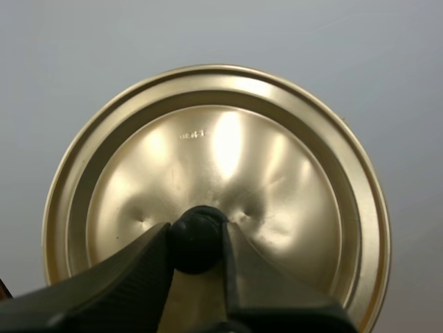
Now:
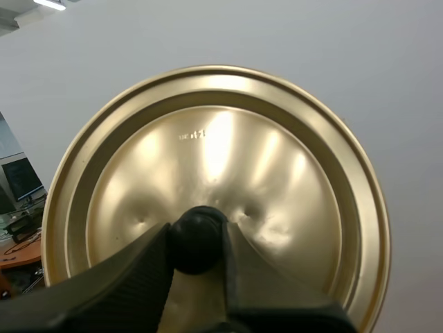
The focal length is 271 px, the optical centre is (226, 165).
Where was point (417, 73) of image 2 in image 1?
[360, 92]
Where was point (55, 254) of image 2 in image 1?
moved
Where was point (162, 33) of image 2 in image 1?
[104, 38]
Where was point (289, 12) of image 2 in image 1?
[240, 26]
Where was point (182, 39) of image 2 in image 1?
[126, 46]
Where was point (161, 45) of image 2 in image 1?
[103, 51]
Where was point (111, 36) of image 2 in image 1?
[42, 36]
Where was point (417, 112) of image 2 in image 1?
[361, 129]
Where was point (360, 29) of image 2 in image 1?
[308, 47]
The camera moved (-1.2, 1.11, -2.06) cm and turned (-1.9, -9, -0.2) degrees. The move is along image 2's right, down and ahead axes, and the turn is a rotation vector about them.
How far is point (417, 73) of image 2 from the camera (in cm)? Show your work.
In image 1: (360, 92)
Lens distortion: small
Without the rotation = (360, 92) rotated by (1.9, 9, 0.2) degrees = (420, 75)
Disparity in x = 420 − 417 = 3 px, too small to triangulate
Depth ≈ 36.0 cm
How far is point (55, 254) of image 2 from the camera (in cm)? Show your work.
In image 1: it moved, so can't triangulate
Depth ≈ 15.2 cm
